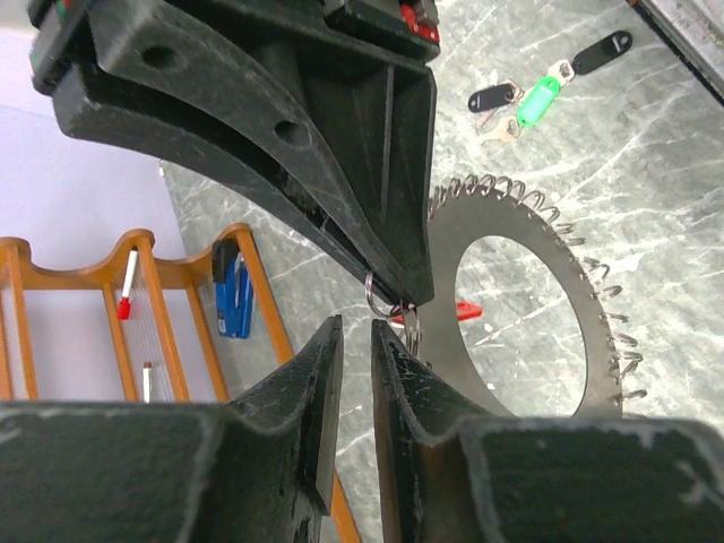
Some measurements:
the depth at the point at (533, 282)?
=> From where the picture was taken, the point at (533, 282) is about 424 millimeters away.
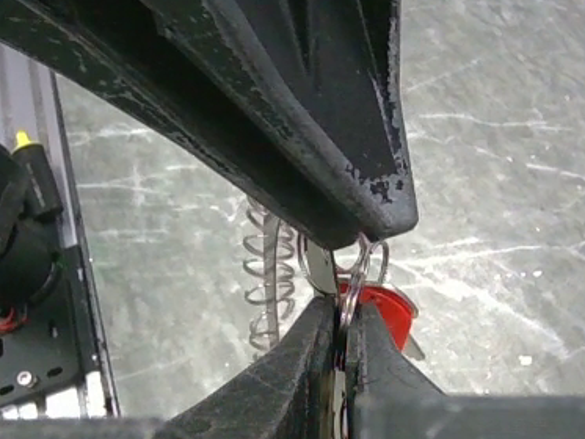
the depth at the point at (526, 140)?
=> From where the picture was taken, the point at (526, 140) is about 516 millimeters away.
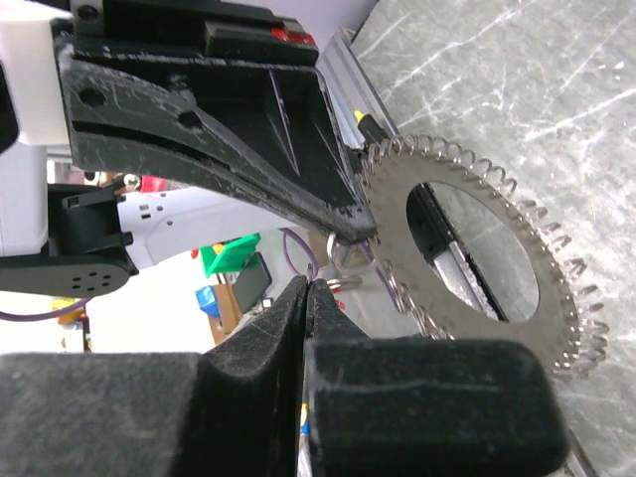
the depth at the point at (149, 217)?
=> From where the picture was taken, the point at (149, 217) is about 366 millimeters away.
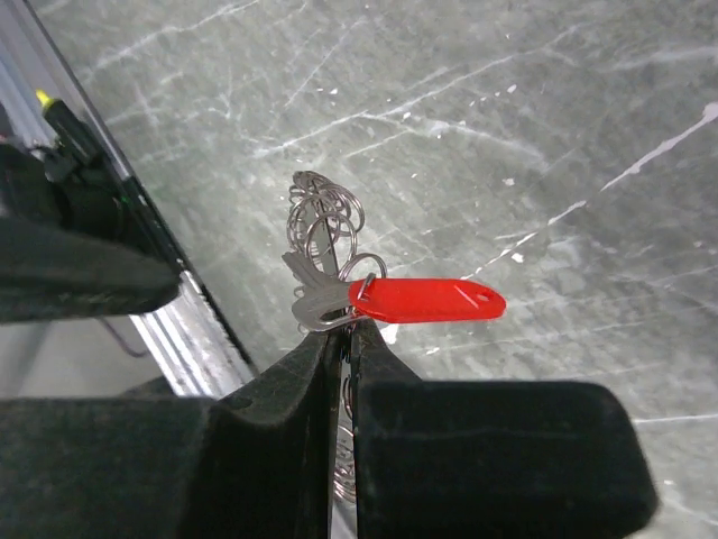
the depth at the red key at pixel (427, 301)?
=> From where the picture was taken, the red key at pixel (427, 301) is about 125 millimeters away.
